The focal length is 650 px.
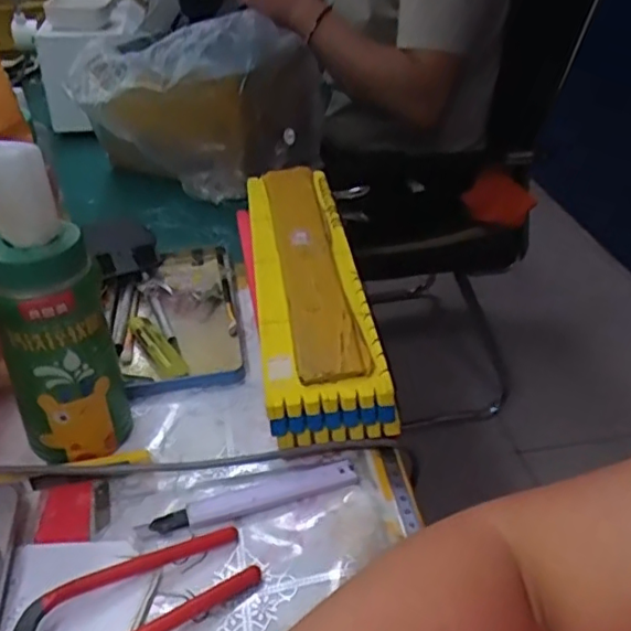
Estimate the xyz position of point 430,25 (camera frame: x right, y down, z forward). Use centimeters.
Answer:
(16.6, -41.8, 94.5)

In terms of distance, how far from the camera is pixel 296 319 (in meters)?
0.453

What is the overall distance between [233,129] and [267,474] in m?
0.390

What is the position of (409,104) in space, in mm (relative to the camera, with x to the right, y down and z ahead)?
(127, -284, 879)

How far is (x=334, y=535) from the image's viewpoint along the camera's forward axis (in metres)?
0.372

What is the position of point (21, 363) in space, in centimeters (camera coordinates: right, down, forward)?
(-17.0, 2.8, 37.8)

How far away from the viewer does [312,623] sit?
0.788ft

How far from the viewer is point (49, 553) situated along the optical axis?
35.9 cm

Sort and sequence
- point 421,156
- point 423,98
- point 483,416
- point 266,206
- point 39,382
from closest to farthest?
1. point 39,382
2. point 266,206
3. point 423,98
4. point 421,156
5. point 483,416

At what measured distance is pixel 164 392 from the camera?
47.3 cm

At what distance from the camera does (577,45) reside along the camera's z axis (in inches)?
34.25

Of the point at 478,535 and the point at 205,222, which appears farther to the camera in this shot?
the point at 205,222

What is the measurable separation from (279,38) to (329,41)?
0.191 m

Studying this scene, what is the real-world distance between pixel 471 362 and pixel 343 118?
0.661 meters

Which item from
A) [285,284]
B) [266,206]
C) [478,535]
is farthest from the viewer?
[266,206]

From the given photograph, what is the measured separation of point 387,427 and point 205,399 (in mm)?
133

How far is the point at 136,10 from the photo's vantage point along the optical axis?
954 mm

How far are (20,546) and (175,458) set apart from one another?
0.100 meters

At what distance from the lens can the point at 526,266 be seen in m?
1.139

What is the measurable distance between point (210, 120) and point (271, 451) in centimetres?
37.8

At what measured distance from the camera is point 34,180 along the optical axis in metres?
0.342

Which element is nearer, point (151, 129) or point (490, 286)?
point (151, 129)
